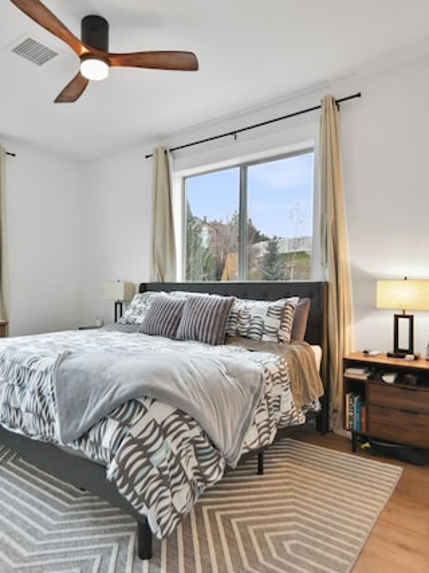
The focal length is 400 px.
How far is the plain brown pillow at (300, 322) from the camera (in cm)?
330.9
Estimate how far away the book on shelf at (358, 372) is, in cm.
300.6
